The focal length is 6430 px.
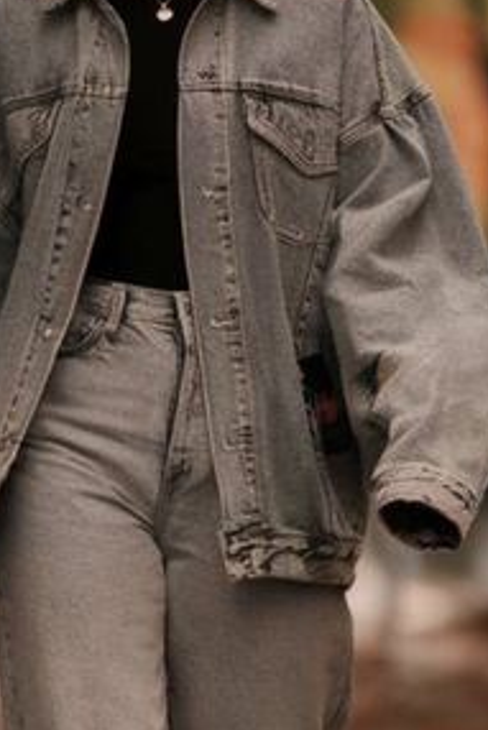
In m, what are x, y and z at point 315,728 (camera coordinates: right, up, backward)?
(0.09, -0.46, -8.20)

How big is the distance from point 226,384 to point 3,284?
1.56ft

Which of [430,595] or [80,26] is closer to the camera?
[80,26]

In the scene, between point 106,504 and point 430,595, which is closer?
point 106,504

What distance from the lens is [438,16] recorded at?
42694mm

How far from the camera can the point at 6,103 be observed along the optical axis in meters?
8.35

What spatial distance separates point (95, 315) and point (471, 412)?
21.6 inches

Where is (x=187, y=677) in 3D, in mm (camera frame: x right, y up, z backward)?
(-71, -398, -8170)

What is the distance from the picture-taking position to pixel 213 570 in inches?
320

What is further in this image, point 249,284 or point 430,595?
point 430,595

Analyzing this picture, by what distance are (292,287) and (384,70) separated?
33cm

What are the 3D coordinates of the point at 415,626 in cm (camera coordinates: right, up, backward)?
(104, -159, -3910)

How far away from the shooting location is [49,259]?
8.11 meters

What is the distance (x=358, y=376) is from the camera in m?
8.05

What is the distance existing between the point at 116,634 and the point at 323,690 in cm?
33

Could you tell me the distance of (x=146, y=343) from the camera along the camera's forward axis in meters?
8.18

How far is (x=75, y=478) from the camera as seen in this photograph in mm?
8116

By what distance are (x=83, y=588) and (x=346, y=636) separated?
0.43 meters

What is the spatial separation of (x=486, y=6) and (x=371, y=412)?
3298 centimetres

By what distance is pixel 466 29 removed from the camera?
143 feet

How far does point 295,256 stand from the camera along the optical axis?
8.22 metres
